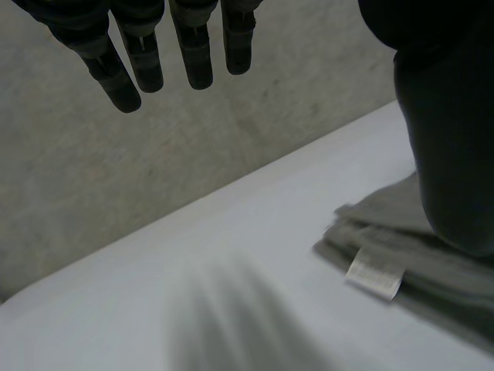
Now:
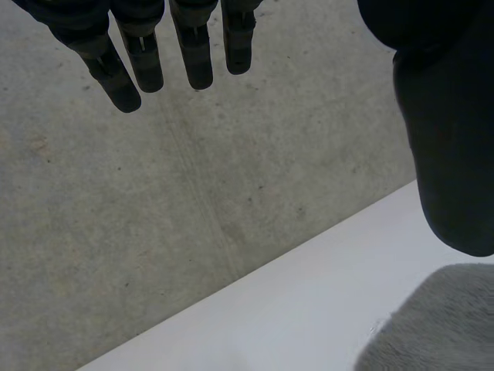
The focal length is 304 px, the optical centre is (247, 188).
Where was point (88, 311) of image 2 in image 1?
[118, 194]
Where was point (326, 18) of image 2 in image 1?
out of view
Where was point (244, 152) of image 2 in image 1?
[259, 44]
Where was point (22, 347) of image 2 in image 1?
[66, 221]
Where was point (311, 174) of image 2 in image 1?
[327, 70]
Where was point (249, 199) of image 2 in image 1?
[264, 93]
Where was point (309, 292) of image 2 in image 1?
[321, 172]
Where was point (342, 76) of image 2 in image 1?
out of view
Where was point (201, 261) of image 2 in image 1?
[218, 153]
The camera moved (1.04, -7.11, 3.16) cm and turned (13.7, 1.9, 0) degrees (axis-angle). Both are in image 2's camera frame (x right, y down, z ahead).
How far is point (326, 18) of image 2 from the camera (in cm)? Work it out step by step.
In image 1: out of view, so can't triangulate
Depth ≈ 82.4 cm
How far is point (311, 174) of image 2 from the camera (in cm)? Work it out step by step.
In image 1: (327, 70)
Lens distortion: small
With the camera's turn undone = (327, 70) rotated by (-13.7, -1.9, 0) degrees = (312, 148)
Parallax in y = 148 - 174 = -26 px
Pixels from centre = 148 - 188 = -40 px
Depth = (focal length * move down - pixels from centre * move ahead) / parallax = (304 * (-7.11) - (-40) * 3.16) / (-26) = (-2161.44 - (-126.4)) / (-26) = -2035.04 / (-26) = 78.3 cm
